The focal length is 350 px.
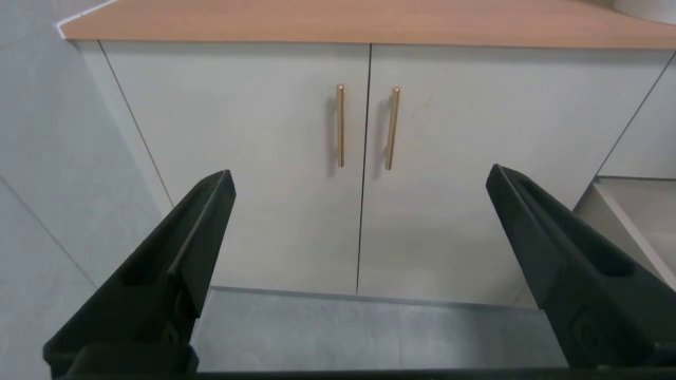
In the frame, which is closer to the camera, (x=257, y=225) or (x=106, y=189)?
(x=106, y=189)

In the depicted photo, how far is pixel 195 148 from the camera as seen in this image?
599mm

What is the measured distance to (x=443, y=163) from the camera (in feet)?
1.901

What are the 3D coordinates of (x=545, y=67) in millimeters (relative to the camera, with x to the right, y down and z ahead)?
(289, -183, 454)

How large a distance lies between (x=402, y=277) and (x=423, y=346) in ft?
0.729

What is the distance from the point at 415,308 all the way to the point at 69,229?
825 mm

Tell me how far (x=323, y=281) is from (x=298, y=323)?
181mm

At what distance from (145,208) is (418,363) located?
73.2cm

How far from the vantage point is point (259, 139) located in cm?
57.8

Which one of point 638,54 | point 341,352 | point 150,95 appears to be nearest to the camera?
point 638,54

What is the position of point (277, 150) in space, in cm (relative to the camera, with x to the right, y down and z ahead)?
(-10.1, -8.5, 59.1)

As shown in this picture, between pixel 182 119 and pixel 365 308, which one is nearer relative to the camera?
pixel 182 119

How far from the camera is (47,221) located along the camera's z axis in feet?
1.523

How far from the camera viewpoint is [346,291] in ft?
2.883

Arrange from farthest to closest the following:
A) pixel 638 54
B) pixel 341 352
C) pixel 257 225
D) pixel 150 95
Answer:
pixel 341 352 > pixel 257 225 > pixel 150 95 > pixel 638 54

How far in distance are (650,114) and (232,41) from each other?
24.55 inches

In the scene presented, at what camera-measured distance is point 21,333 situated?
439 millimetres

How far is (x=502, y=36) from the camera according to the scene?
0.433m

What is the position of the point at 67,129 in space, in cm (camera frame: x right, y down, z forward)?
(-39.2, -10.4, 48.6)

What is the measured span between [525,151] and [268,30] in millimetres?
440

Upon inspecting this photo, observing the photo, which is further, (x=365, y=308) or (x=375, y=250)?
(x=365, y=308)

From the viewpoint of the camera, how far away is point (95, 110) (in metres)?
0.534

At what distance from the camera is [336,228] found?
717 millimetres
